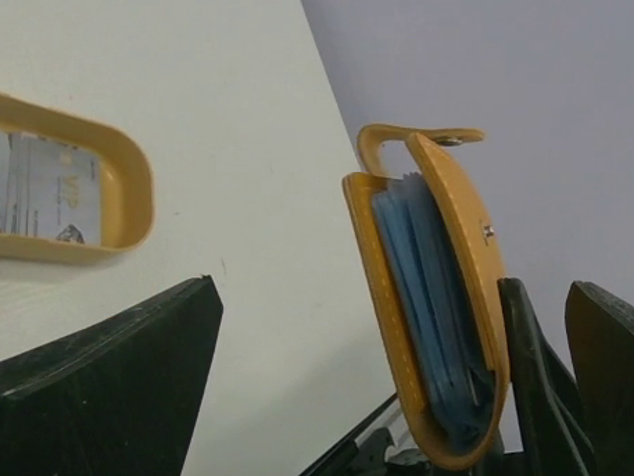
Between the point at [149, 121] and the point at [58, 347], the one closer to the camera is the point at [58, 347].
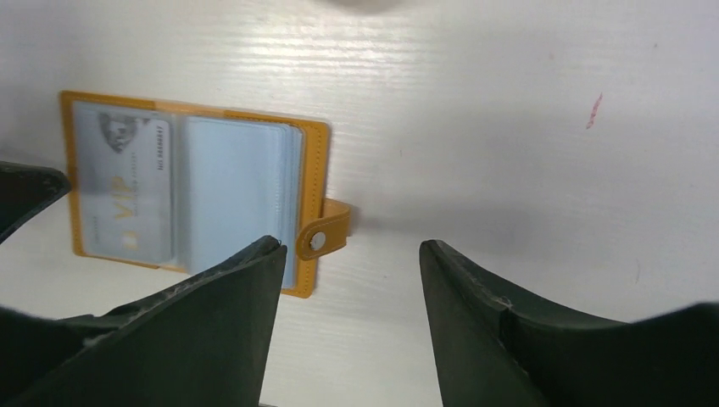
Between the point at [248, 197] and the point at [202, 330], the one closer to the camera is the point at [202, 330].
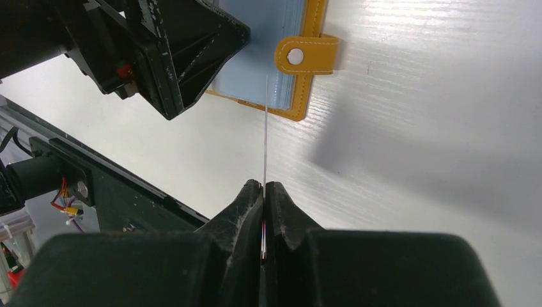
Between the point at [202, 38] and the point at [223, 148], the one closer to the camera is the point at [202, 38].
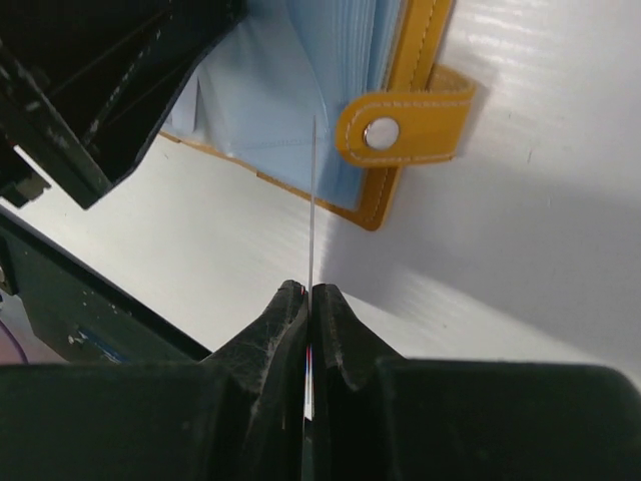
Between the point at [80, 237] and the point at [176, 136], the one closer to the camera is the point at [176, 136].
